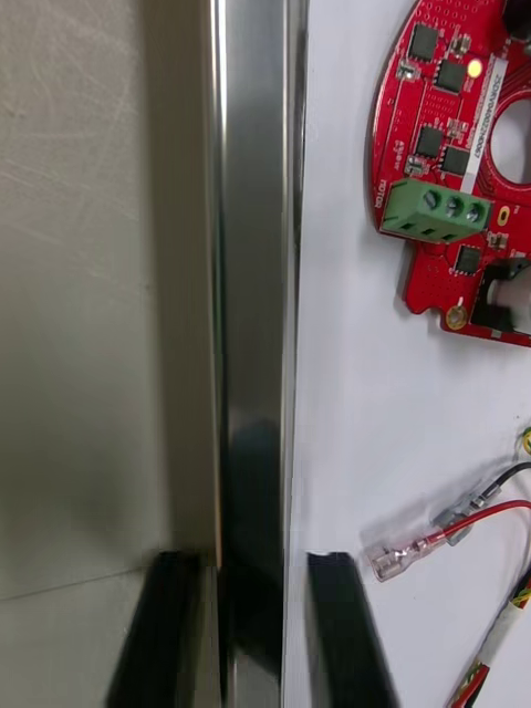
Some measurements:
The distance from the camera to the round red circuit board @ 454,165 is 10.2 centimeters.
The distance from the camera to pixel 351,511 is 12.1 centimeters.
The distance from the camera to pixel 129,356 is 9.0 centimeters.
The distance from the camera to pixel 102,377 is 8.9 centimeters.
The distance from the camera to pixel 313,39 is 8.8 centimeters.
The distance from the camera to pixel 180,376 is 9.5 centimeters.
